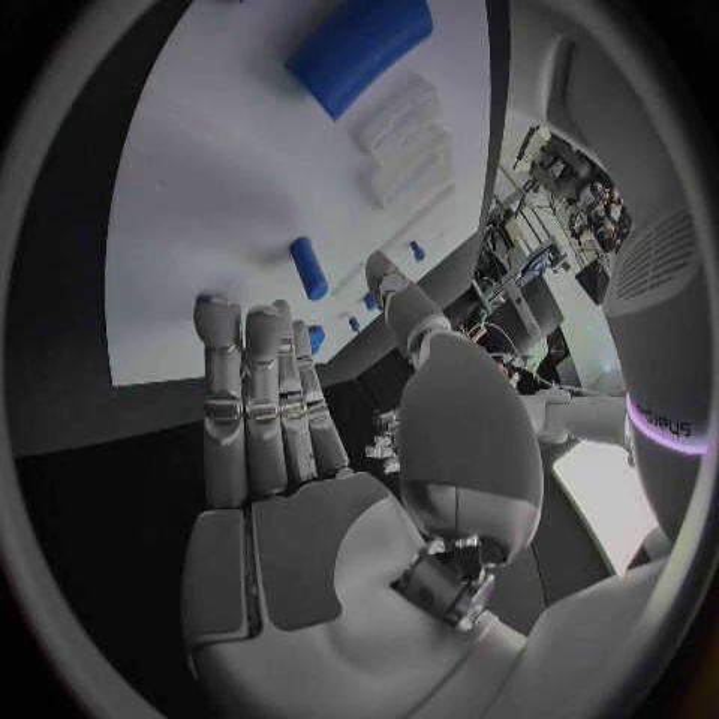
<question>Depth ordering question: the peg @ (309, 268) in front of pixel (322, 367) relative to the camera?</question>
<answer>yes</answer>
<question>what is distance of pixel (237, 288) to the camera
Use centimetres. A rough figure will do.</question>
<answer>16 cm, roughly.</answer>
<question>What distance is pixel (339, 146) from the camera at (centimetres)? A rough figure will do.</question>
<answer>Depth: 10 cm.</answer>
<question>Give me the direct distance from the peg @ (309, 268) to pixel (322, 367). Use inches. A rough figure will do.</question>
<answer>Somewhere around 14 in.</answer>
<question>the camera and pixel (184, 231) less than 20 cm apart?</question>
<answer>yes</answer>
